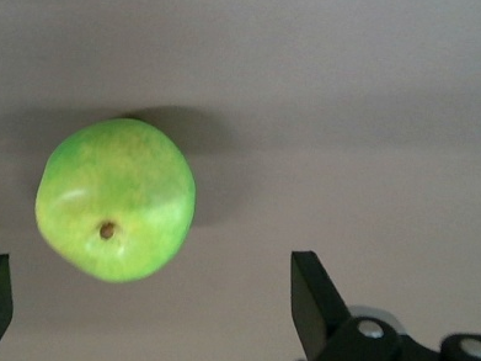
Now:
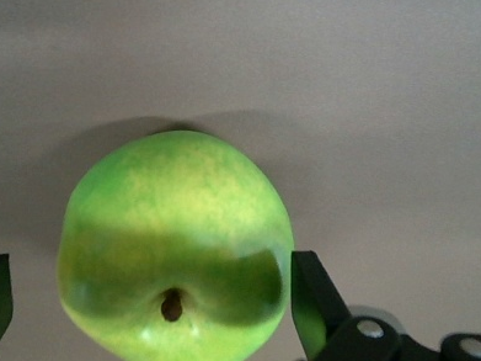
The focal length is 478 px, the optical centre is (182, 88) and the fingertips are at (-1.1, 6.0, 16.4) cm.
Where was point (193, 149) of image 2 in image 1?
[126, 131]
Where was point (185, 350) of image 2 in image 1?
[114, 259]
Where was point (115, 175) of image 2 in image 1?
[74, 146]
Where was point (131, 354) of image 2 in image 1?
[80, 261]
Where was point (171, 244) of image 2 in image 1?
[104, 189]
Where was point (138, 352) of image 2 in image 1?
[85, 260]
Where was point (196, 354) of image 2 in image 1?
[122, 262]
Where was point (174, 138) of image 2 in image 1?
[117, 123]
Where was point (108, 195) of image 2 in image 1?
[68, 157]
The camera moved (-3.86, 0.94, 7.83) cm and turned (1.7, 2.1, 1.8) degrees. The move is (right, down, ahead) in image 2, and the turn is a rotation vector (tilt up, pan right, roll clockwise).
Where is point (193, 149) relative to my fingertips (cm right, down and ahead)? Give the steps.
In image 1: (126, 131)
Lens distortion: small
Corrected for the turn = (126, 131) rotated by (-1.7, -2.1, -1.8) degrees = (110, 148)
Disparity in x = 110 - 193 = -83 px
Pixels from centre = 110 - 182 = -72 px
Depth = (focal length * move right - pixels from centre * move ahead) / disparity = (478 * (-3.86) - (-72) * 7.83) / (-83) = (-1845.08 - (-563.76)) / (-83) = -1281.32 / (-83) = 15.4 cm
Right of the camera = (x - centre x) * depth / focal length = (193 - 182) * 15.4 / 478 = 0.4 cm
Down from the camera = (y - centre y) * depth / focal length = (149 - 88) * 15.4 / 478 = 2.0 cm
Offset = (right, down, depth) - fingertips = (0.4, 2.0, 15.4) - (-1.1, 6.0, 16.4) = (1.5, -4.0, -1.0) cm
Between the fingers? no
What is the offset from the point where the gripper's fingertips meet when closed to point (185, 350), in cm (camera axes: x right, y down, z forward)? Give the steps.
In image 1: (114, 259)
Lens distortion: small
Corrected for the turn = (114, 259) rotated by (-1.7, -2.1, -1.8) degrees = (101, 279)
Disparity in x = 101 - 185 = -84 px
Pixels from centre = 101 - 182 = -81 px
Depth = (focal length * move right - pixels from centre * move ahead) / disparity = (478 * (-3.86) - (-81) * 7.83) / (-84) = (-1845.08 - (-634.23)) / (-84) = -1210.85 / (-84) = 14.4 cm
Right of the camera = (x - centre x) * depth / focal length = (185 - 182) * 14.4 / 478 = 0.1 cm
Down from the camera = (y - centre y) * depth / focal length = (350 - 88) * 14.4 / 478 = 7.9 cm
Offset = (right, down, depth) - fingertips = (0.1, 7.9, 14.4) - (-1.1, 6.0, 16.4) = (1.2, 1.9, -2.0) cm
Between the fingers? no
